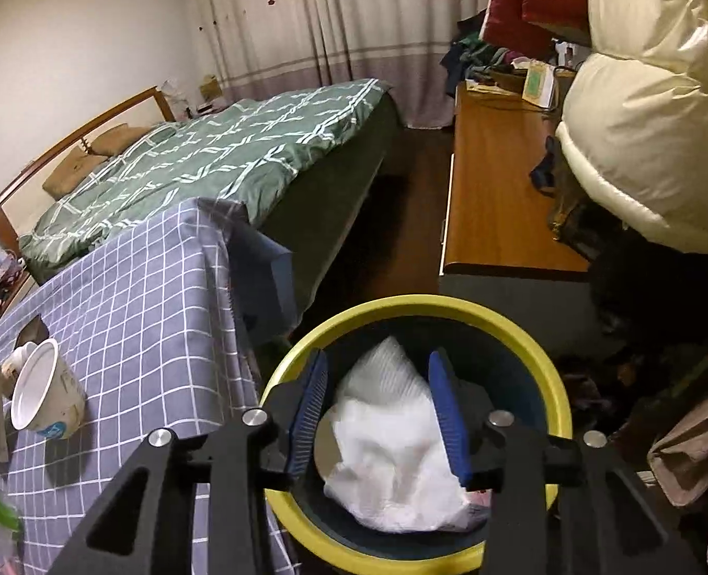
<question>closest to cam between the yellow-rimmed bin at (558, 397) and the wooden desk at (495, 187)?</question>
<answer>the yellow-rimmed bin</answer>
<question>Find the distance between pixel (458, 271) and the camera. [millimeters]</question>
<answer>roughly 493mm</answer>
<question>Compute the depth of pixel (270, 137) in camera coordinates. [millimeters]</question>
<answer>roughly 1136mm</answer>
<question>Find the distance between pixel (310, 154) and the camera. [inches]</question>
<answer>roughly 37.8in</answer>
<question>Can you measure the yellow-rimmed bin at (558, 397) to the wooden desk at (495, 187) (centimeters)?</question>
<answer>roughly 55.3cm</answer>
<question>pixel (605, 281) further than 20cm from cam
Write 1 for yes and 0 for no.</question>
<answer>1</answer>
